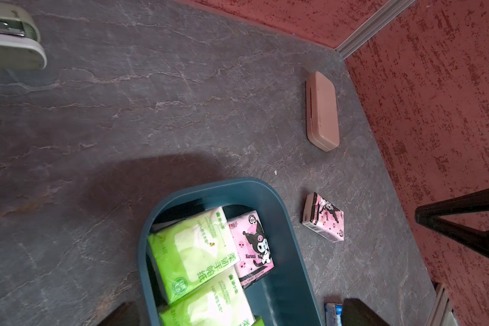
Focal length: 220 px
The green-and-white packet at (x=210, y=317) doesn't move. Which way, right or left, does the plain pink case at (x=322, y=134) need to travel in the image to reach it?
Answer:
left
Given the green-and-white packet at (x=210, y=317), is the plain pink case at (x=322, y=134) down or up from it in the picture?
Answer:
up
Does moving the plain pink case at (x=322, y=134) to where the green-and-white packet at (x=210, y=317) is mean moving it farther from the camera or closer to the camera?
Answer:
closer
